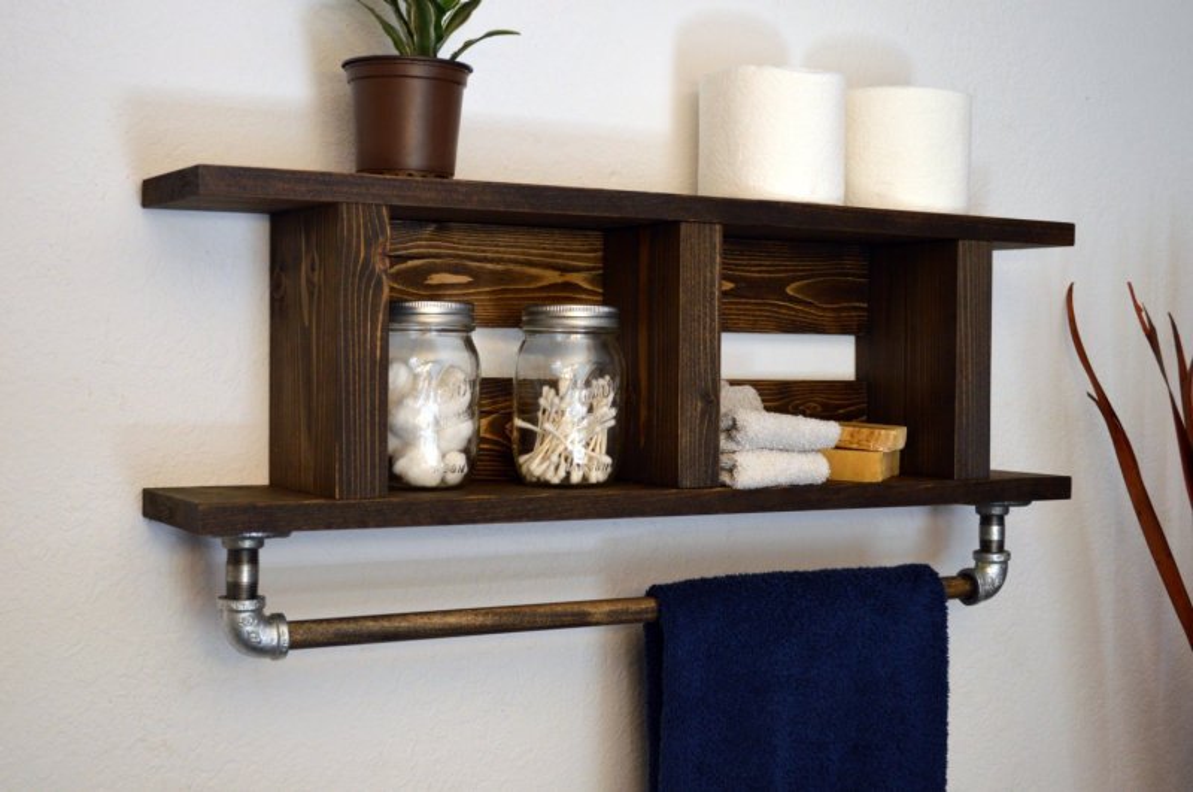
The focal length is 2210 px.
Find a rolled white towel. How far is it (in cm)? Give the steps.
Pixel: (776, 431)
Edge pixels: (722, 430), (840, 434)
Apparent size = √((840 - 722)² + (434 - 430)²) = 118 px
Physical size ≈ 8.8 cm
Distance = focal length · physical size / apparent size = 2210 · 8.8 / 118 = 164.8 cm
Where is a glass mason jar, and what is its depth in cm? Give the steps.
Pixel: (433, 393)
Edge pixels: (431, 302), (433, 486)
Apparent size = √((433 - 431)² + (486 - 302)²) = 184 px
Physical size ≈ 12.9 cm
Distance = focal length · physical size / apparent size = 2210 · 12.9 / 184 = 154.9 cm
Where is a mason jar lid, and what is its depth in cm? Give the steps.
Pixel: (570, 318)
Edge pixels: (522, 318), (616, 319)
Apparent size = √((616 - 522)² + (319 - 318)²) = 94 px
Physical size ≈ 6.8 cm
Distance = focal length · physical size / apparent size = 2210 · 6.8 / 94 = 159.9 cm
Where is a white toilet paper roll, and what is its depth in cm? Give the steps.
Pixel: (773, 134)
Edge pixels: (700, 126), (843, 143)
Apparent size = √((843 - 700)² + (143 - 126)²) = 144 px
Physical size ≈ 10.8 cm
Distance = focal length · physical size / apparent size = 2210 · 10.8 / 144 = 165.8 cm
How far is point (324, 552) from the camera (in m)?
1.60
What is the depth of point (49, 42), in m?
1.50
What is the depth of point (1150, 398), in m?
1.99
